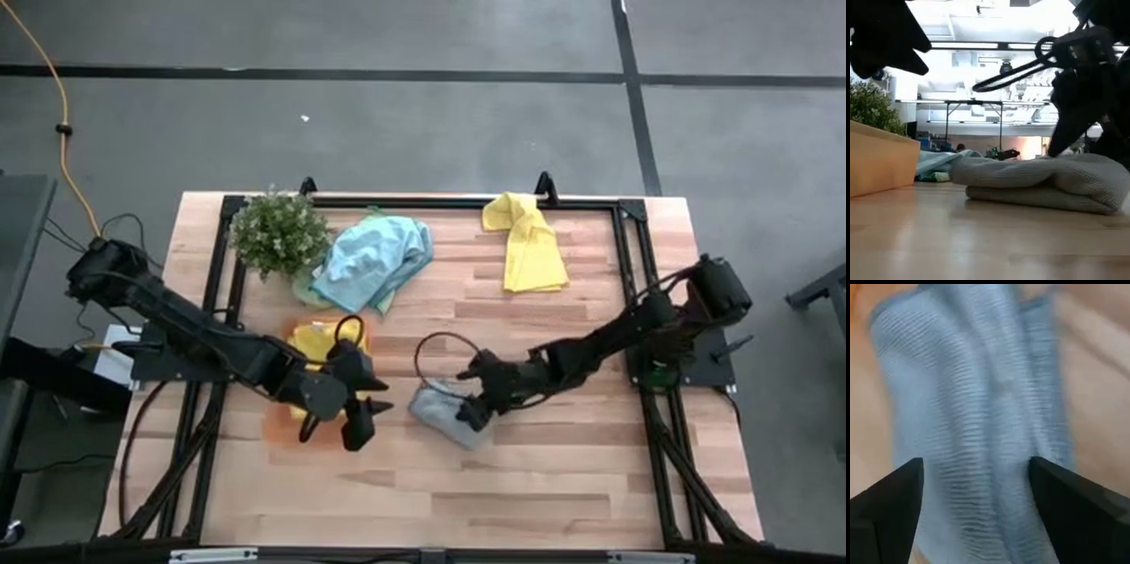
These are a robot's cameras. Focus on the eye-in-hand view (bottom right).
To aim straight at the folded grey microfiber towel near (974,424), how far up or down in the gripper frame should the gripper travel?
0.4 inches up
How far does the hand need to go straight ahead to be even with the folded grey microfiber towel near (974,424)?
approx. 0.9 inches
